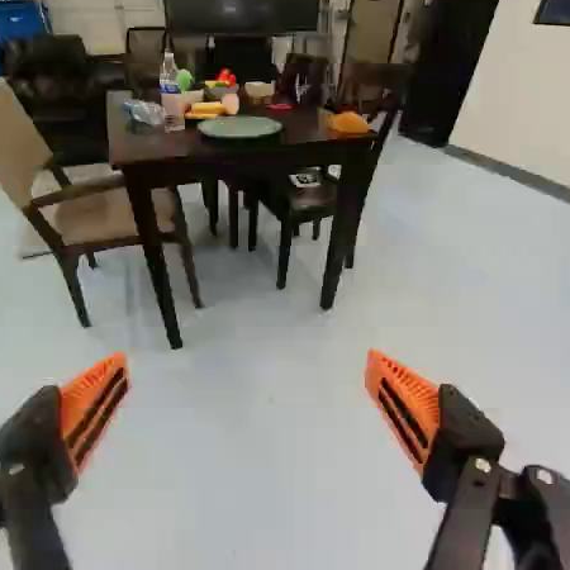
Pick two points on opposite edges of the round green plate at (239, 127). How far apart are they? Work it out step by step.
Actual size ≈ 24.5 cm
Endpoints: (198, 127), (281, 127)
Size in the image = 281 - 198 = 83 px
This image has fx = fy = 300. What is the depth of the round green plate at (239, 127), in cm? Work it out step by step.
Distance from the camera = focal length · actual size / size in the image = 300 · 24.5 / 83 = 88.6 cm
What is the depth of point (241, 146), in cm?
79.6
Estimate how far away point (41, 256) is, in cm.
162.0
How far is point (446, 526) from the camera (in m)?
0.087
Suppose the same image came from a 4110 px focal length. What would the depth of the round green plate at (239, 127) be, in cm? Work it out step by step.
Distance from the camera = focal length · actual size / size in the image = 4110 · 24.5 / 83 = 1213.2 cm
